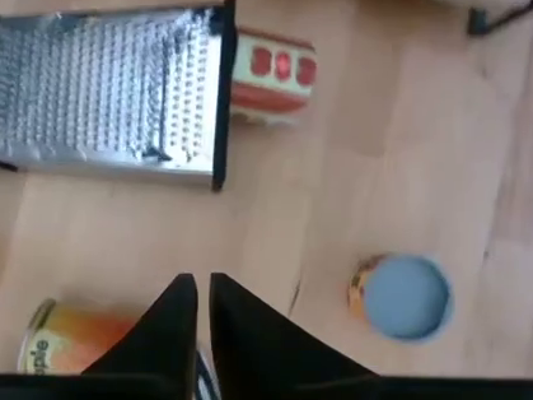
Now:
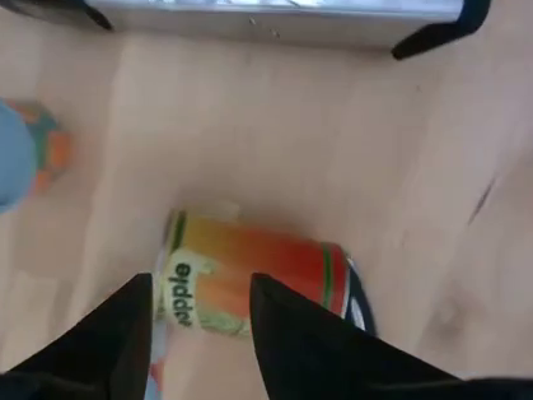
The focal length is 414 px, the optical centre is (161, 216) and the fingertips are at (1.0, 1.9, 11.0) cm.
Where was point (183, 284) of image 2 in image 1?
[42, 356]
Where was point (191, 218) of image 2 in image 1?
[58, 306]
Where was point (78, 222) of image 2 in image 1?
out of view
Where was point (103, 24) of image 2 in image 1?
[10, 168]
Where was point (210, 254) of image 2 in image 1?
[64, 333]
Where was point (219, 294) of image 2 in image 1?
[68, 365]
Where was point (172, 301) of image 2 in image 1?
[33, 370]
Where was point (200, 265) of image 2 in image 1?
[55, 342]
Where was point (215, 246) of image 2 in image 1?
[70, 327]
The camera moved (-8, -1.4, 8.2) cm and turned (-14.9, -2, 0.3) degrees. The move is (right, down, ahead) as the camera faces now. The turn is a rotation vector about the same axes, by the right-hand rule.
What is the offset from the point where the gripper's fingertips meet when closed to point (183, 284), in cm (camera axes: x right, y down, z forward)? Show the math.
Match in image 1: (42, 356)
Lens distortion: small
With the camera's turn undone = (42, 356) rotated by (14.9, 2, -0.3) degrees = (64, 243)
Disparity in x = 64 - 183 = -119 px
Pixels from centre = 64 - 161 = -97 px
Depth = (focal length * move right - pixels from centre * move ahead) / disparity = (414 * (-8) - (-97) * 8.2) / (-119) = (-3312 - (-795.4)) / (-119) = -2516.6 / (-119) = 21.1 cm
Right of the camera = (x - centre x) * depth / focal length = (183 - 161) * 21.1 / 414 = 1.1 cm
Down from the camera = (y - centre y) * depth / focal length = (284 - 216) * 21.1 / 414 = 3.5 cm
Offset = (right, down, depth) - fingertips = (1.1, 3.5, 21.1) - (1.0, 1.9, 11.0) = (0.1, 1.6, 10.1) cm
Between the fingers? no
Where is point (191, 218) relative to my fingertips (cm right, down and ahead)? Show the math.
Match in image 1: (58, 306)
Lens distortion: small
With the camera's turn undone = (58, 306) rotated by (14.9, 2, -0.3) degrees = (76, 197)
Disparity in x = 76 - 191 = -115 px
Pixels from centre = 76 - 161 = -85 px
Depth = (focal length * move right - pixels from centre * move ahead) / disparity = (414 * (-8) - (-85) * 8.2) / (-115) = (-3312 - (-697)) / (-115) = -2615 / (-115) = 22.7 cm
Right of the camera = (x - centre x) * depth / focal length = (191 - 161) * 22.7 / 414 = 1.6 cm
Down from the camera = (y - centre y) * depth / focal length = (218 - 216) * 22.7 / 414 = 0.1 cm
Offset = (right, down, depth) - fingertips = (1.6, 0.1, 22.7) - (1.0, 1.9, 11.0) = (0.6, -1.8, 11.7) cm
Between the fingers? no
